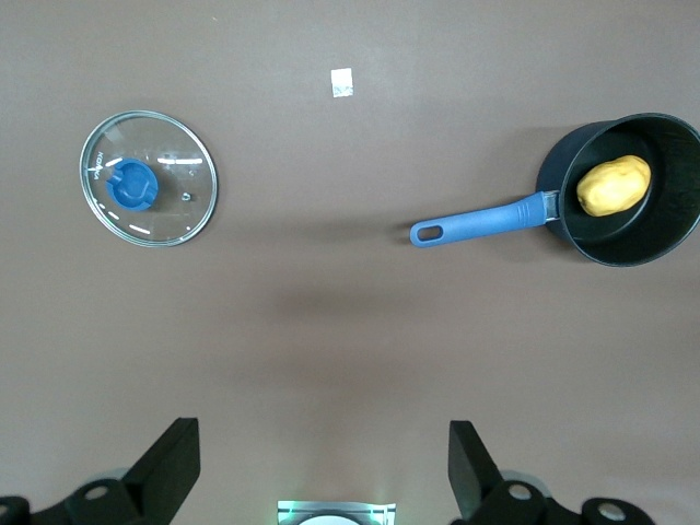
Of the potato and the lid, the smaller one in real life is the potato.
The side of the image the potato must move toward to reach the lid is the left.
